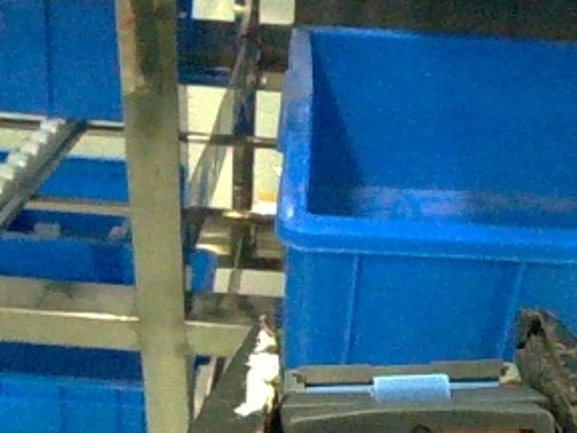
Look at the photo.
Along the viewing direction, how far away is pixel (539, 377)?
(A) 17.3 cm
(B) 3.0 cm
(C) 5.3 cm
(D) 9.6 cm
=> D
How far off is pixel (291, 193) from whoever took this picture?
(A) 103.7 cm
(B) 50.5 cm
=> B
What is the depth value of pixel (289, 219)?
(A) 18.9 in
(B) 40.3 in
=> A
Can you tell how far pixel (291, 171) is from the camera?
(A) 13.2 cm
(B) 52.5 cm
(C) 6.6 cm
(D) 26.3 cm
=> B
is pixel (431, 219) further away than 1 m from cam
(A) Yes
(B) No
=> B
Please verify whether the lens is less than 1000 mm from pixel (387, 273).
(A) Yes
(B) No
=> A
